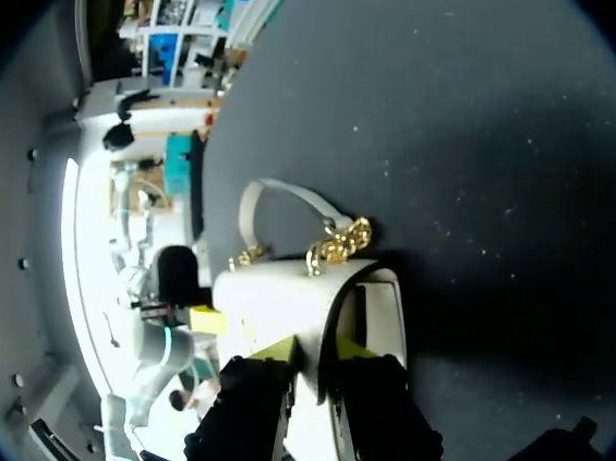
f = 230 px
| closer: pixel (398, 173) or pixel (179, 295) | Pixel (398, 173) |
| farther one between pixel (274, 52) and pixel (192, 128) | Pixel (192, 128) |
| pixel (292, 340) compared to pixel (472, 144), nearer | Pixel (472, 144) |
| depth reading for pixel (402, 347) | 10.2 centimeters |
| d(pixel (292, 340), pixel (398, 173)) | 9.7 centimeters |
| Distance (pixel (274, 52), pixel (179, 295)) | 34.5 centimeters |
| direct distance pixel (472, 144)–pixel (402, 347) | 10.3 centimeters |
